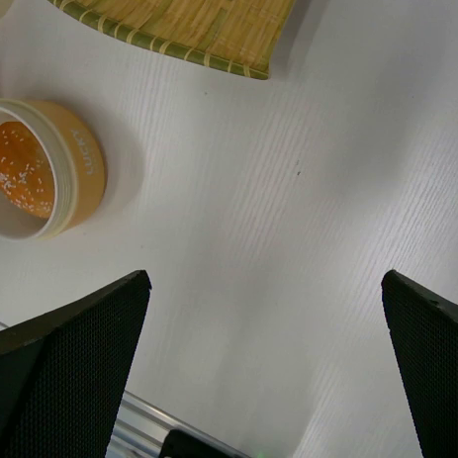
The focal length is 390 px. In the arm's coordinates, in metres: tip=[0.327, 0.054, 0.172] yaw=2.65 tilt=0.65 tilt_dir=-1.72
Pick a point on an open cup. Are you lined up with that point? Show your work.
Open cup: at (80, 167)
Where the gripper would land if it went straight down: (316, 197)
Gap right in the image ≈ -0.183 m
Gap up in the image ≈ 0.020 m
Image right, in the arm's axes = (cos(yaw), sin(yaw)) = (cos(2.65), sin(2.65)) = (-0.882, 0.472)
Image up, in the arm's axes = (-sin(yaw), cos(yaw)) = (-0.472, -0.882)
Move = gap right × image right + gap up × image up = -0.183 × (-0.882, 0.472) + 0.020 × (-0.472, -0.882) = (0.152, -0.104) m
Target = tip + move = (0.327, 0.054) + (0.152, -0.104) = (0.479, -0.050) m
Distance to move = √(0.152² + (-0.104)²) = 0.184 m
Lined up (within 0.02 m)? 0.184 ≥ 0.02, so no
